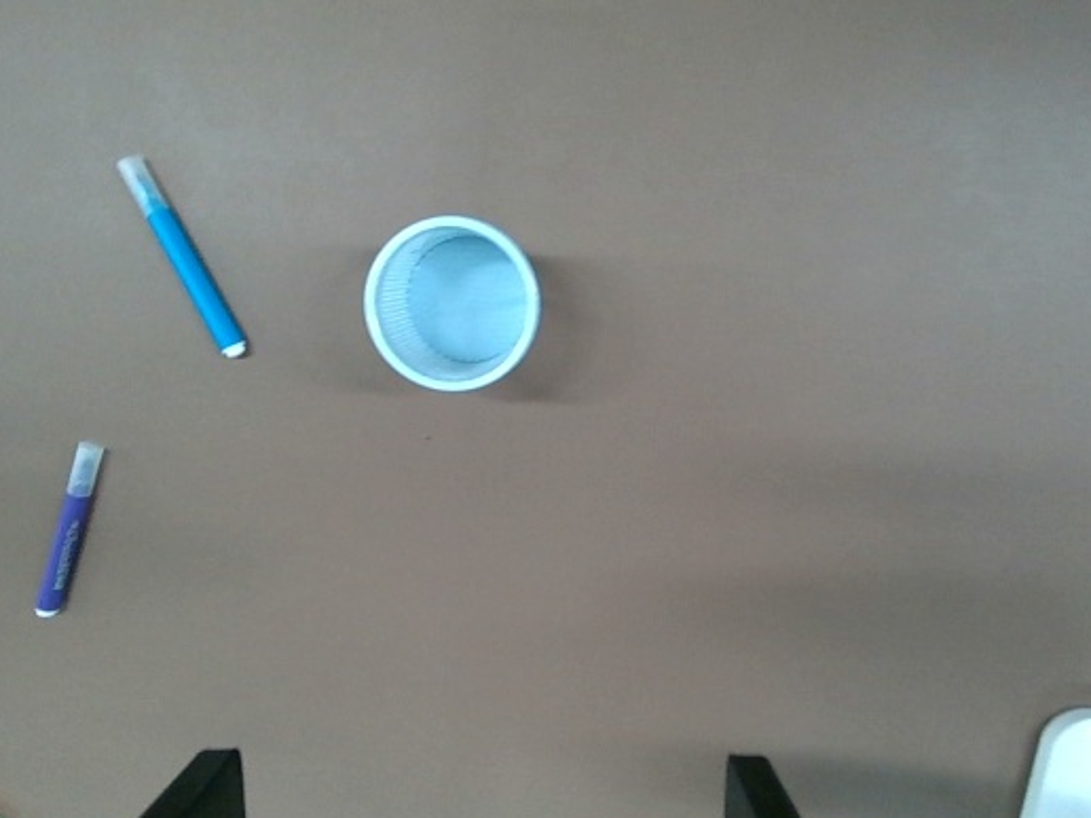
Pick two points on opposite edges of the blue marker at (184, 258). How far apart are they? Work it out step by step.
Actual size ≈ 13.8 cm
Endpoints: (127, 156), (239, 355)
Size in the image = √((239 - 127)² + (355 - 156)²) = 228 px
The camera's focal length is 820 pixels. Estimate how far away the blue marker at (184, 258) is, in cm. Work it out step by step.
Distance = focal length × actual size / size in the image = 820 × 13.8 / 228 = 49.6 cm
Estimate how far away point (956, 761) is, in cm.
59.3
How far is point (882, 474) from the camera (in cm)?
54.3
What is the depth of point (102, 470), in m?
0.558
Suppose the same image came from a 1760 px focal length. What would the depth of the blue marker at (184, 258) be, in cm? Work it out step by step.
Distance = focal length × actual size / size in the image = 1760 × 13.8 / 228 = 106.5 cm
